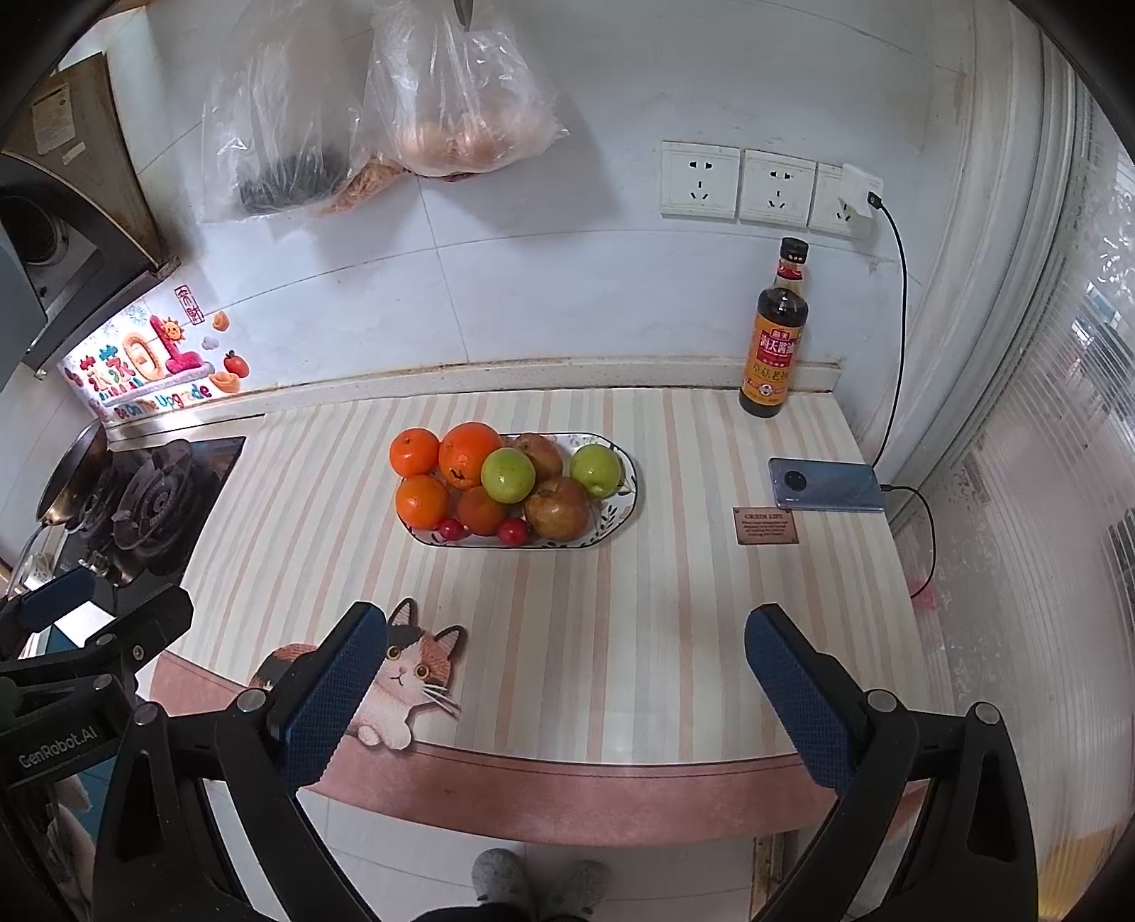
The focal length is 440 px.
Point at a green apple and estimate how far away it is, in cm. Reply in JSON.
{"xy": [510, 471], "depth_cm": 41.5}
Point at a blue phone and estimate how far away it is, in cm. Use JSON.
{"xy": [801, 484], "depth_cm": 47.4}
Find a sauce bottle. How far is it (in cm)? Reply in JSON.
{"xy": [782, 308], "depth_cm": 42.9}
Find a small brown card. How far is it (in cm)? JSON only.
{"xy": [758, 526], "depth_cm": 45.7}
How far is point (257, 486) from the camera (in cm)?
56.7
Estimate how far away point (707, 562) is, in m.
0.438
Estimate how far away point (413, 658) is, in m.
0.401
